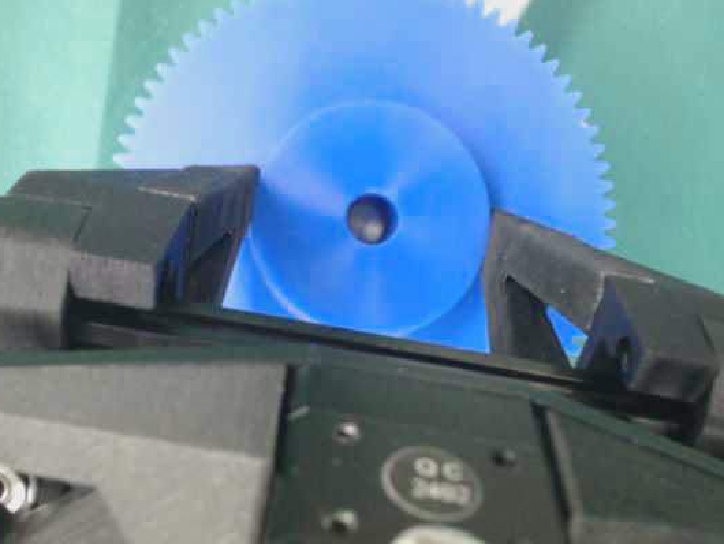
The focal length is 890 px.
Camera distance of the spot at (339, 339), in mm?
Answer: I'd say 132 millimetres.
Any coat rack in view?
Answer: no
